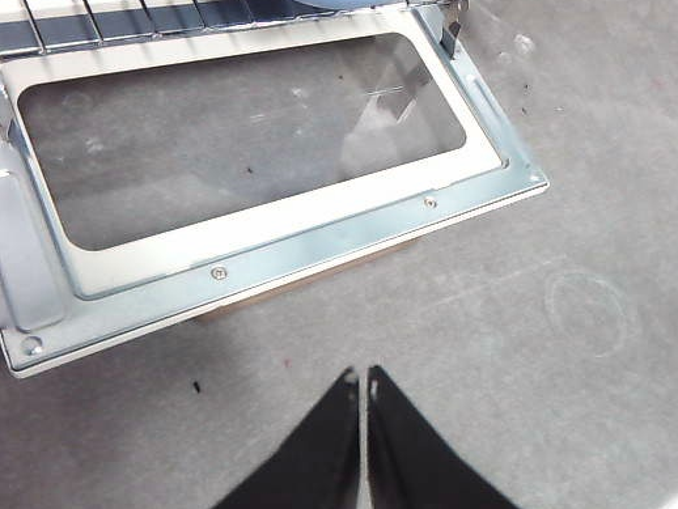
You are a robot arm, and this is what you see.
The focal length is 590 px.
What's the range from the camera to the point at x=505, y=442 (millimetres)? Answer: 311 millimetres
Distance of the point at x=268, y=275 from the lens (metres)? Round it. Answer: 0.27 metres
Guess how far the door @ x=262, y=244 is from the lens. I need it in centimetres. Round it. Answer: 28 centimetres
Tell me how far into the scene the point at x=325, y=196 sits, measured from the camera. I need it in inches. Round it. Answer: 12 inches
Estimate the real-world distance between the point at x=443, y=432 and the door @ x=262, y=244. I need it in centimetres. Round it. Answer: 13 centimetres
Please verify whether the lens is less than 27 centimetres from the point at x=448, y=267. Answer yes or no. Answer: no
